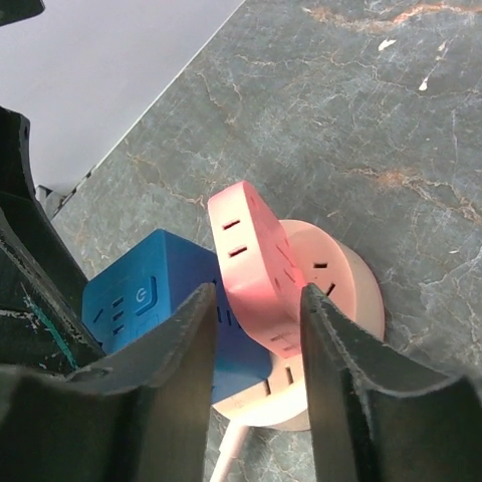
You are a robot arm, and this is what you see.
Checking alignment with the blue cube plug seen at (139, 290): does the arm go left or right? left
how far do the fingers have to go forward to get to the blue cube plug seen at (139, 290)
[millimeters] 14 mm
